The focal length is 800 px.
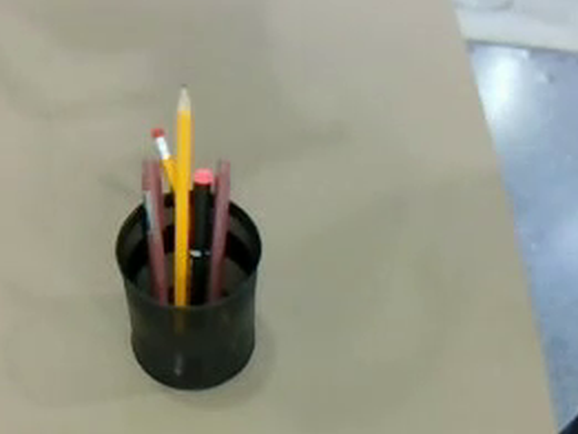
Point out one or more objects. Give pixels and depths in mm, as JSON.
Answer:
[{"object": "pencil", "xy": [182, 193], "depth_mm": 458}]

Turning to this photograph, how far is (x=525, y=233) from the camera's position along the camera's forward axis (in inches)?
73.67

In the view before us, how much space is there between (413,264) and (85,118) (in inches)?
11.36

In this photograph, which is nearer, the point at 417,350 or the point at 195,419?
the point at 195,419

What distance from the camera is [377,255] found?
57.9cm

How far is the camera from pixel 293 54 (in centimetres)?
71.5

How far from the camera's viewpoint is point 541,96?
220.1cm

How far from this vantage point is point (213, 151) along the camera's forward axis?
2.070 feet

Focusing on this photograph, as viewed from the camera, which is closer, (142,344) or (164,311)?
(164,311)

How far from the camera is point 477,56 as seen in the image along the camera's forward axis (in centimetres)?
228.2

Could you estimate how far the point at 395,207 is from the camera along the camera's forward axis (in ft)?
2.001

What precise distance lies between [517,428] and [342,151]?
0.259 meters

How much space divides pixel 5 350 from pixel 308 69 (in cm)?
35.8

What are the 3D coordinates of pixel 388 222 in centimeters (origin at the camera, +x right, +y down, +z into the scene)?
(7.4, 0.3, 59.9)

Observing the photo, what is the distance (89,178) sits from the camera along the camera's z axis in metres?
0.607

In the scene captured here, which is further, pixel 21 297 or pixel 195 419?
pixel 21 297

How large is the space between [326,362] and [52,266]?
0.204 metres

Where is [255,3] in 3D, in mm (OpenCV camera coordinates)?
(-30, -207, 760)
